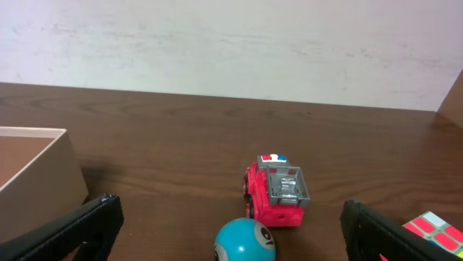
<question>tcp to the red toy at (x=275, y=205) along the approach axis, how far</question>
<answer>About 4.2 inches.</answer>
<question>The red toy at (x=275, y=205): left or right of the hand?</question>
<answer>Right.</answer>
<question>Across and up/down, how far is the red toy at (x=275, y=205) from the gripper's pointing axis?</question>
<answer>1.8 inches to the right, 3.6 inches down.</answer>
